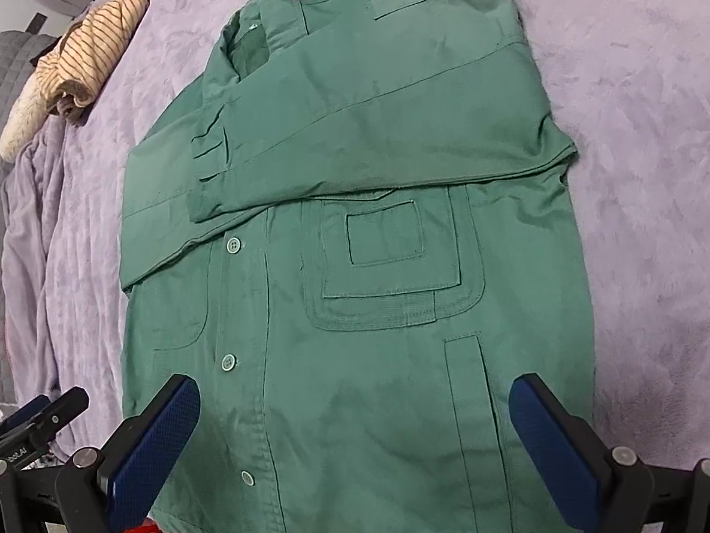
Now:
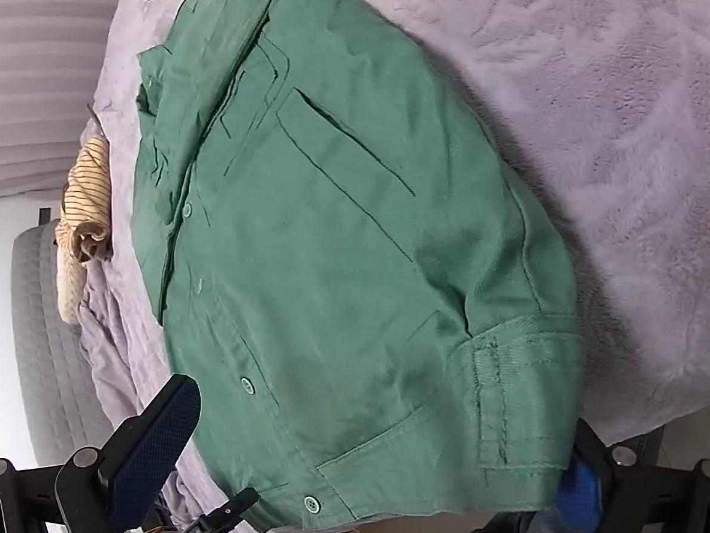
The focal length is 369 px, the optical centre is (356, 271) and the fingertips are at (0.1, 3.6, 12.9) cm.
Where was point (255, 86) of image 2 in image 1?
[419, 243]
